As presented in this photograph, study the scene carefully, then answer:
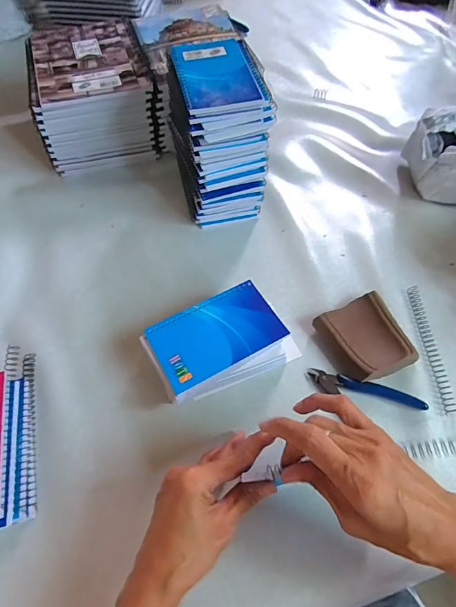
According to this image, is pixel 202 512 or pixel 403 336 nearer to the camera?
pixel 202 512

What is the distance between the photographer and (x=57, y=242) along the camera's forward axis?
0.536m

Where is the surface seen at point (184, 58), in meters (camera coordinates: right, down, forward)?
(-0.051, -0.289, 0.457)

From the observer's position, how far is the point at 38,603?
12.50 inches

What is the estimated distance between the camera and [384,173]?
0.598 metres

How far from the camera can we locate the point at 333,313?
0.441 meters

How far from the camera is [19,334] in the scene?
1.467 ft

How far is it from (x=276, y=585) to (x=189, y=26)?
2.406ft

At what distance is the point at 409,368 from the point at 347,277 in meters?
0.133

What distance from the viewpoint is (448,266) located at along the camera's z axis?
19.69 inches

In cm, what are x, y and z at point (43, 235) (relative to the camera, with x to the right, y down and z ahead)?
(-25.6, -9.5, 54.1)

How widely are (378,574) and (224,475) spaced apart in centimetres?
16.7

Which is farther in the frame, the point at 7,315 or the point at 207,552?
the point at 7,315

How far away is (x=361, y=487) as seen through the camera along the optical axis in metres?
0.232

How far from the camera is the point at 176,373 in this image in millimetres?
378

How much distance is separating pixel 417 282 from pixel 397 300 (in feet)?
0.128

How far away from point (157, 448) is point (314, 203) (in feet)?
1.287

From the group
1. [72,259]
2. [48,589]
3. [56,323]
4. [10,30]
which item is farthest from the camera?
[10,30]

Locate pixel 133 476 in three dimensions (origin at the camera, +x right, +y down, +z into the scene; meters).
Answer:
(-0.089, 0.164, 0.366)

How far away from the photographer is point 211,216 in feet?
1.731

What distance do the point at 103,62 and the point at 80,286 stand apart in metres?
0.331

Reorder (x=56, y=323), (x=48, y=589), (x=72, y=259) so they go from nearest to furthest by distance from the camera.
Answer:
(x=48, y=589) → (x=56, y=323) → (x=72, y=259)

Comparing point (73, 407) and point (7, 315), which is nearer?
point (73, 407)
